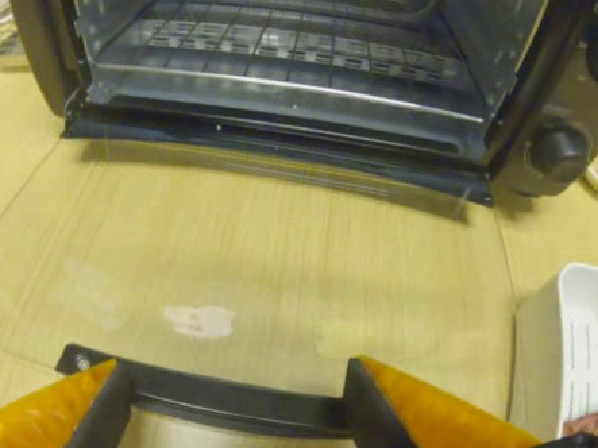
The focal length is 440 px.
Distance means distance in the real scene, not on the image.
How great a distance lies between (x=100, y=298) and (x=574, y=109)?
0.910ft

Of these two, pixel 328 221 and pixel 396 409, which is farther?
pixel 328 221

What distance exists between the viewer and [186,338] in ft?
0.641

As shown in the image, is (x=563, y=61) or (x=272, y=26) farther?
(x=272, y=26)

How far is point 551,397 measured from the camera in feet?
0.493

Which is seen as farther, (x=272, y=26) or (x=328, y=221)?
(x=272, y=26)

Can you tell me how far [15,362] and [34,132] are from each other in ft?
0.640

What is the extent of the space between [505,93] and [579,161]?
0.063 meters

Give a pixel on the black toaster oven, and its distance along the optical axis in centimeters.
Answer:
[589, 47], 16.0 centimeters

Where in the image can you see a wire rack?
(285, 41)

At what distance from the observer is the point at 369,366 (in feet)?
0.476

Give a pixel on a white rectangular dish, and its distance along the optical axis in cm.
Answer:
(582, 344), 20.4 cm

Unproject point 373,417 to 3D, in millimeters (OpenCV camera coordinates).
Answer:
(24, 67, 119)

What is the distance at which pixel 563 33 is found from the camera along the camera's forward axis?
16.3 cm

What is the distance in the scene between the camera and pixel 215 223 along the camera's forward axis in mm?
241

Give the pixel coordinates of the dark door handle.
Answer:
(231, 398)

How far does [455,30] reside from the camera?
0.309 meters

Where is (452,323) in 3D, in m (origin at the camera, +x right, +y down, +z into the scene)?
(0.082, 0.060, 0.215)

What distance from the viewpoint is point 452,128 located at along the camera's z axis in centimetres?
25.4

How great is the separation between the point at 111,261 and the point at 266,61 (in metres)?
0.184

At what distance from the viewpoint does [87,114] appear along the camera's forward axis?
9.43 inches
